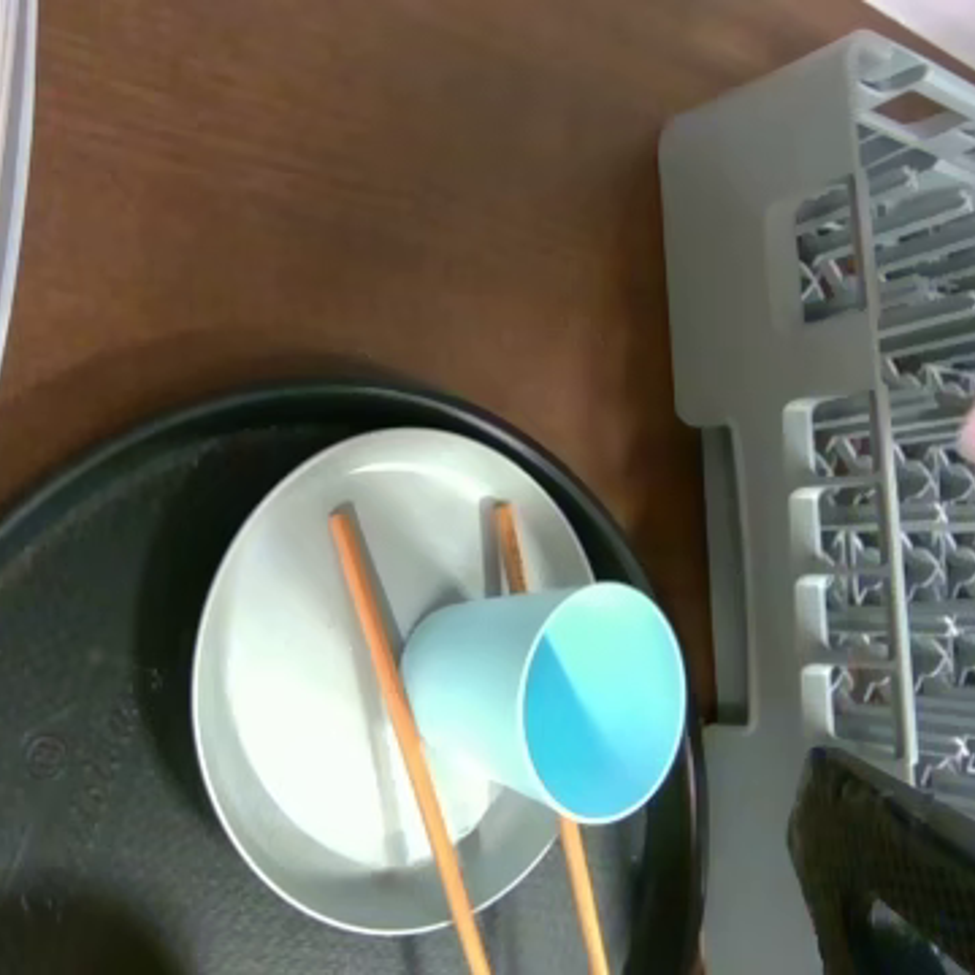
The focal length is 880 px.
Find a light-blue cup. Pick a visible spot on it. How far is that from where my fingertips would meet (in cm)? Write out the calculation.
Where the fingertips would meet: at (363, 801), depth: about 9.5 cm
Light-blue cup: at (578, 727), depth: about 31.9 cm
Ahead = object depth - fingertip depth = 31.9 - 9.5 = 22.4 cm
Right of the fingertips: about 7.6 cm
Down from the fingertips: about 5.3 cm
Distance = sqrt(ahead^2 + right^2 + down^2) = sqrt(22.4^2 + 7.6^2 + 5.3^2) = 24.2 cm
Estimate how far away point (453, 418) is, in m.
0.35
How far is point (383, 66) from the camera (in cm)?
38.3
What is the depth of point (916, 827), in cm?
7.5
